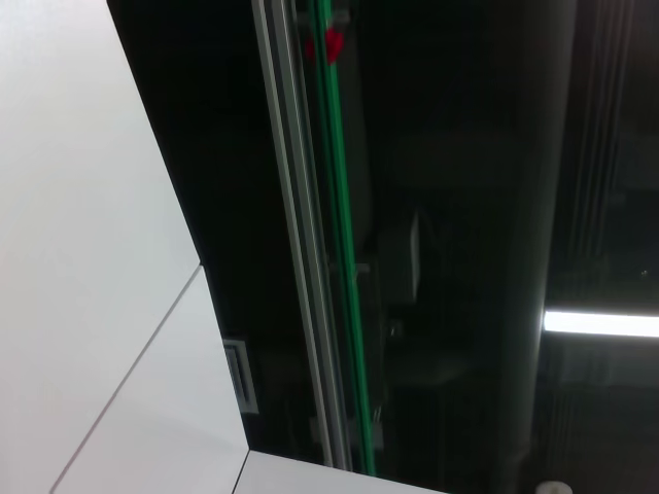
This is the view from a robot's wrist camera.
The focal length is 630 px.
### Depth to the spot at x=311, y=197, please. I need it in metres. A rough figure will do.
2.54m

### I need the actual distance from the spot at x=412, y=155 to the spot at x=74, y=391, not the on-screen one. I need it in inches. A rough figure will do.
85in

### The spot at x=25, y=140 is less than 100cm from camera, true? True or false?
true

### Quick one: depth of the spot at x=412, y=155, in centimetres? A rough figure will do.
264cm

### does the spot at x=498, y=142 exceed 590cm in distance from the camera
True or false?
false

